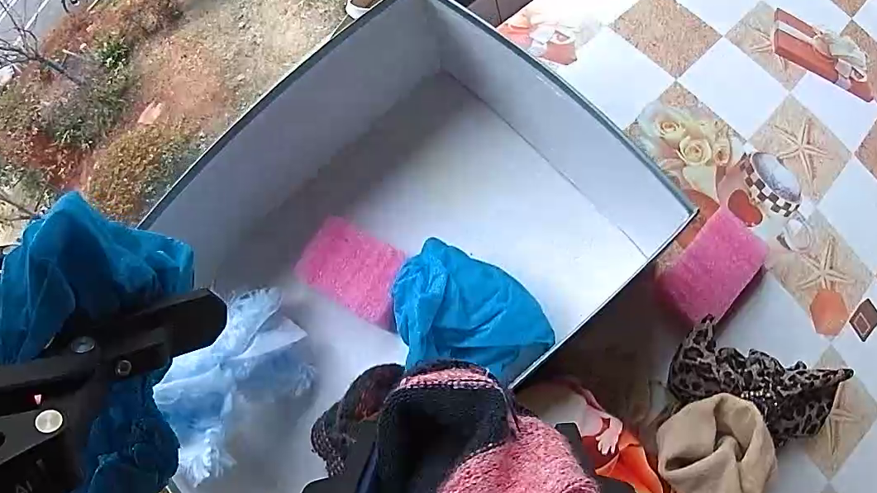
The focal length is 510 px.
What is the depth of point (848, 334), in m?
0.270
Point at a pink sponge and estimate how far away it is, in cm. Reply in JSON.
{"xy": [352, 271], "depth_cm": 30.7}
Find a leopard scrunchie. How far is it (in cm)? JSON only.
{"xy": [753, 378], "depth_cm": 24.7}
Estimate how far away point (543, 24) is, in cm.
33.9
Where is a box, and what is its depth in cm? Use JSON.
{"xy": [546, 106], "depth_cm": 25.9}
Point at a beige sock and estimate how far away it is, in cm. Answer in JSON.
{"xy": [716, 457], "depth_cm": 21.2}
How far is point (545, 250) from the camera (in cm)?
31.2
